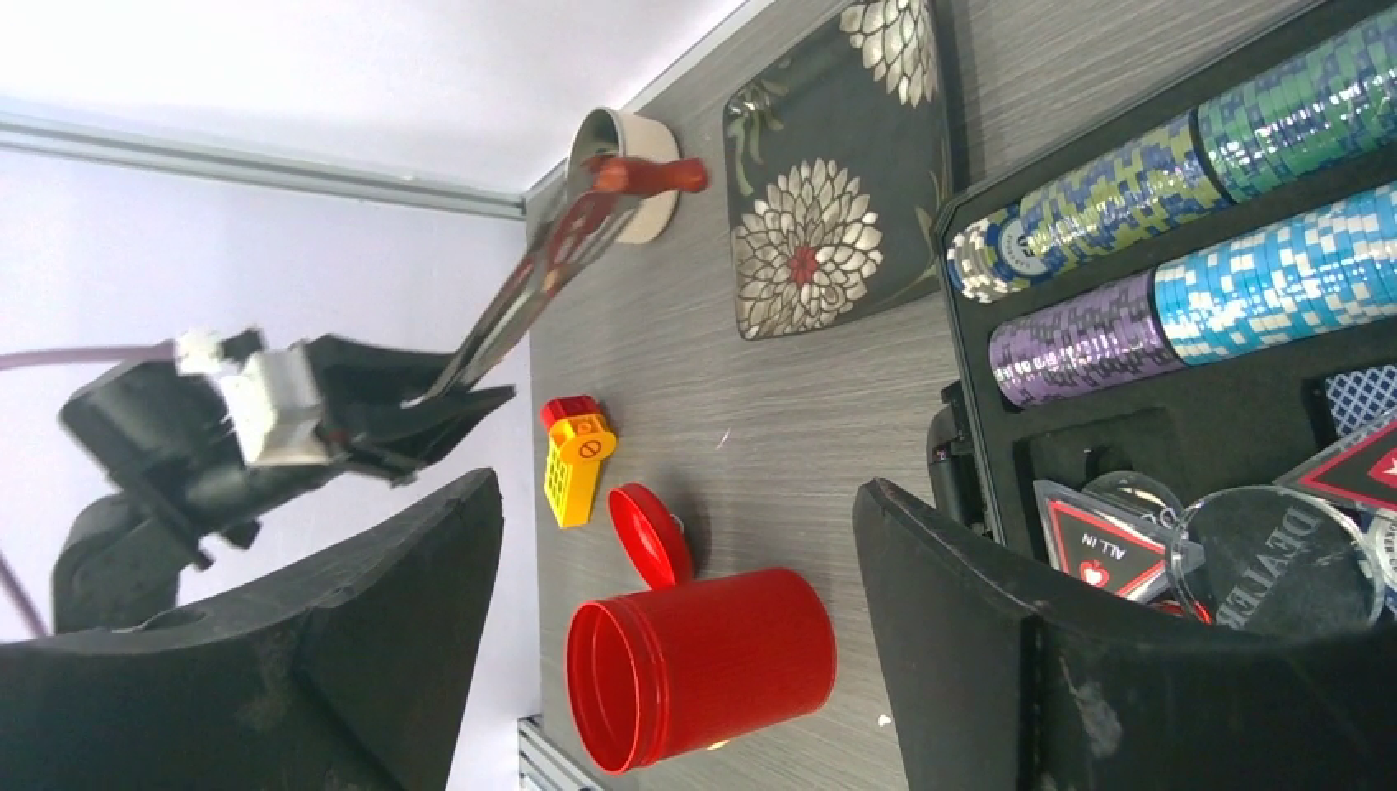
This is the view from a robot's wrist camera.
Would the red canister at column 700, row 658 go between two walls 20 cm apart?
yep
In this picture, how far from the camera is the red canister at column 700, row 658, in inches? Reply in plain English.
The red canister at column 700, row 658 sits 16.9 in from the camera.
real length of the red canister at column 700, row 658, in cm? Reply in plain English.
The span of the red canister at column 700, row 658 along its longest direction is 18.4 cm.
